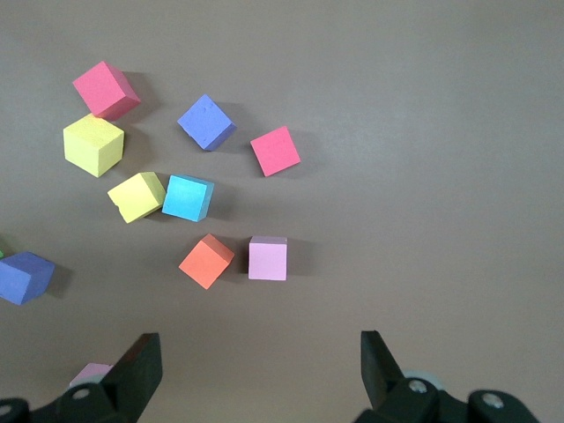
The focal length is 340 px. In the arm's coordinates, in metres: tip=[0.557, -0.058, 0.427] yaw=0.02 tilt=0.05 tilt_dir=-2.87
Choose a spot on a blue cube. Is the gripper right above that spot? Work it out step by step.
Blue cube: at (206, 123)
Spot straight below the gripper: (286, 215)
Offset right in the picture: about -0.116 m
Offset up in the picture: about 0.149 m
Picture right, in the arm's axes = (cos(yaw), sin(yaw)) = (cos(0.02), sin(0.02)) = (1.000, 0.020)
Picture up, in the arm's axes = (-sin(yaw), cos(yaw)) = (-0.020, 1.000)
Move = offset right * picture right + offset up * picture up = -0.116 * (1.000, 0.020) + 0.149 * (-0.020, 1.000) = (-0.119, 0.147) m
New position = tip + move = (0.557, -0.058) + (-0.119, 0.147) = (0.438, 0.089) m
Distance to move = sqrt((-0.119)^2 + 0.147^2) = 0.189 m
Lined up (within 0.02 m)? 0.189 >= 0.02, so no
